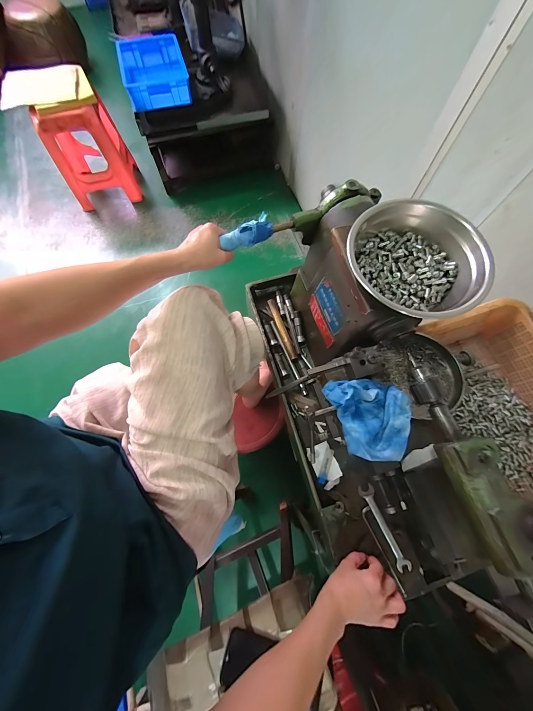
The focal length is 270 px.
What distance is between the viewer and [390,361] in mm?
441

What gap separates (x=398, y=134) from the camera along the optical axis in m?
1.581

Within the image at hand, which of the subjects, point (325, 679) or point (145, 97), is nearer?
point (325, 679)

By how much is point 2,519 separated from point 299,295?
0.616m

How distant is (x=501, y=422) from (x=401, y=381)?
0.922 ft

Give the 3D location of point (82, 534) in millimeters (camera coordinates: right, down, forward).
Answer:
(-153, 149, 222)

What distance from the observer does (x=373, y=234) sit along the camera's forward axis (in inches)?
14.87

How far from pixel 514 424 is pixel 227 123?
1.868 m

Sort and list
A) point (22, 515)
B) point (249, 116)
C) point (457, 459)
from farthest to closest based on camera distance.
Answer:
point (249, 116), point (457, 459), point (22, 515)

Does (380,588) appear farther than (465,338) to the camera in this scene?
No

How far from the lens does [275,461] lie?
47.79 inches

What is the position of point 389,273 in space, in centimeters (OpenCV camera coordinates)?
(16.9, -11.2, 36.6)

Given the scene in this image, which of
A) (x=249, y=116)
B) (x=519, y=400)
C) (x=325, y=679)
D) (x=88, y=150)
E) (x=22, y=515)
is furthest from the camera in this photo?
(x=88, y=150)

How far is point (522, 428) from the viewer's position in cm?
54.2

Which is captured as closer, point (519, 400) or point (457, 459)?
point (457, 459)

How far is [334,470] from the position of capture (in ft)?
1.824

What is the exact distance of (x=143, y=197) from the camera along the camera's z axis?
5.819 feet

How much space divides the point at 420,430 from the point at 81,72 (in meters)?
2.051

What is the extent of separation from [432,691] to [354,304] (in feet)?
2.433

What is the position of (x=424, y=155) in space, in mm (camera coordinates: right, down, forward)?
(448, -567, 757)

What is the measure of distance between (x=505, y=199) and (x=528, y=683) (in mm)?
969

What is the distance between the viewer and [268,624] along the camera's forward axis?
1.535 feet

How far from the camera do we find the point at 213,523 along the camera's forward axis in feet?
1.301
